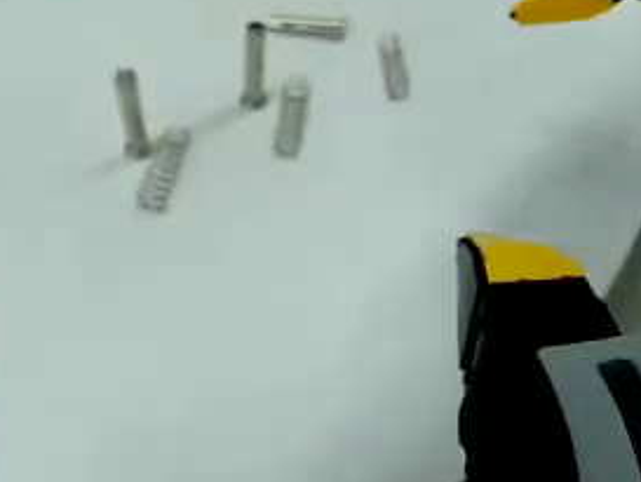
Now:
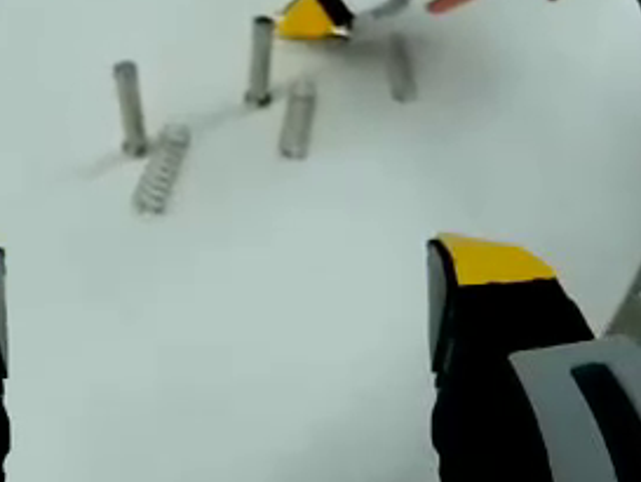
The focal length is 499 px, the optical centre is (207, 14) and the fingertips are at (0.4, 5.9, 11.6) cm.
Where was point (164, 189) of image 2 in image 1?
[166, 189]
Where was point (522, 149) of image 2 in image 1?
[513, 142]
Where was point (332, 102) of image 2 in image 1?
[325, 101]
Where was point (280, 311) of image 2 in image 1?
[278, 302]
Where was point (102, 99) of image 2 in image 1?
[104, 105]
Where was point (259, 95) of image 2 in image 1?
[254, 97]
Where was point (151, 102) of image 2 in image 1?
[151, 106]
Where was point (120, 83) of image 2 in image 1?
[121, 89]
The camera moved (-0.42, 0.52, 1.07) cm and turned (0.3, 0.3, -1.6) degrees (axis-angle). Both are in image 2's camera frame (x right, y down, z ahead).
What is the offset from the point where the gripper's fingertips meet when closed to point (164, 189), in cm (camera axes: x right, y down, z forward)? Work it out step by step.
Same point in image 1: (166, 189)
Lens distortion: small
Without the rotation = (166, 189) rotated by (-0.3, -0.3, 1.6) degrees = (158, 191)
Parallax in x = 158 - 164 = -6 px, too small to triangulate
Depth by eye: about 24.4 cm
Right of the camera: about -2.2 cm
Down from the camera: about 8.9 cm
From the fingertips = (right, down, depth) - fingertips = (-2.2, 8.9, 24.4) - (0.4, 5.9, 11.6) = (-2.6, 3.0, 12.8) cm
Would closing now pinch that exact spot? no
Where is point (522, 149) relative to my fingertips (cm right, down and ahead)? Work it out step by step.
Same point in image 1: (513, 142)
Lens distortion: too large to triangulate
Depth by eye: about 25.5 cm
Right of the camera: about 19.4 cm
Down from the camera: about 8.3 cm
From the fingertips = (right, down, depth) - fingertips = (19.4, 8.3, 25.5) - (0.4, 5.9, 11.6) = (19.0, 2.4, 13.9) cm
Would closing now pinch that exact spot? no
